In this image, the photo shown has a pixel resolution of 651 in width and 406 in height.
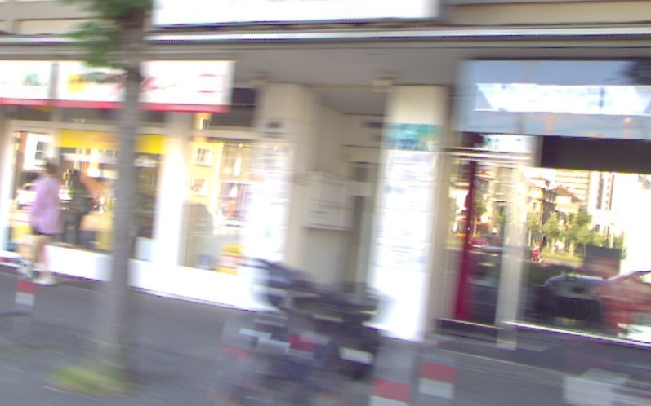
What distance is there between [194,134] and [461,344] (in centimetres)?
457

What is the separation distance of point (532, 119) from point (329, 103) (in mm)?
4592

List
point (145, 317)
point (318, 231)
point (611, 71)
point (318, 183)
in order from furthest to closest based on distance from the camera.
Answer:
point (318, 231) > point (318, 183) > point (145, 317) > point (611, 71)

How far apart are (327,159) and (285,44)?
390cm

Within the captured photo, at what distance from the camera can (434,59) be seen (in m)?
8.37

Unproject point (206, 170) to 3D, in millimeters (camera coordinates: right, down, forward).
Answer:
(-1742, -452, 11580)

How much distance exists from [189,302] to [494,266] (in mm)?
6396

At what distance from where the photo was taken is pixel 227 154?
37.6 feet

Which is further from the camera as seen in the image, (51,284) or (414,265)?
(51,284)

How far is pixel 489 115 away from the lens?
7.68 meters

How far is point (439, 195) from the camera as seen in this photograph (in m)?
9.86

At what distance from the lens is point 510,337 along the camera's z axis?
908 cm

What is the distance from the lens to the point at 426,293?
9.71 metres

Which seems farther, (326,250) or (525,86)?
(326,250)

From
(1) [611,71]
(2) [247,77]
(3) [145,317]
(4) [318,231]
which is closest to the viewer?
(1) [611,71]

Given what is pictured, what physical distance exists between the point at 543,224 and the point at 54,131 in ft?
28.6

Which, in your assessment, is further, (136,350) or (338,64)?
(338,64)

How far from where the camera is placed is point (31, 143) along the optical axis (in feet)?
43.4

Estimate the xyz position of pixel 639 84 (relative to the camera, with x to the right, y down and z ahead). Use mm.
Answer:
(2682, -980, 7182)

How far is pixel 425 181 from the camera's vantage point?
31.4ft

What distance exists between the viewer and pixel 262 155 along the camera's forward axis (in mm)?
10513

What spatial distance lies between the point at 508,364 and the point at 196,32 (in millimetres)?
4834

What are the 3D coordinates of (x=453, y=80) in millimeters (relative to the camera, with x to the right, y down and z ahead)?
(1427, -1328, 9276)
